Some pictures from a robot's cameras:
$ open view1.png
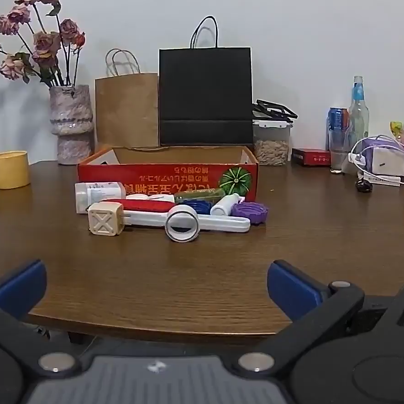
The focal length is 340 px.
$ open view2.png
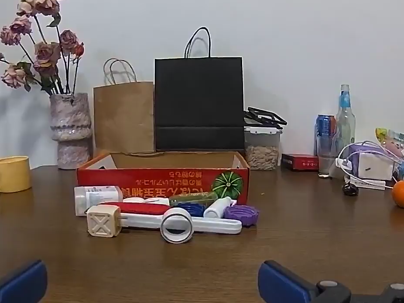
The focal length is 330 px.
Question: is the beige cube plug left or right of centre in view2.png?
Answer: Left.

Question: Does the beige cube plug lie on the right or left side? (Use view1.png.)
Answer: Left.

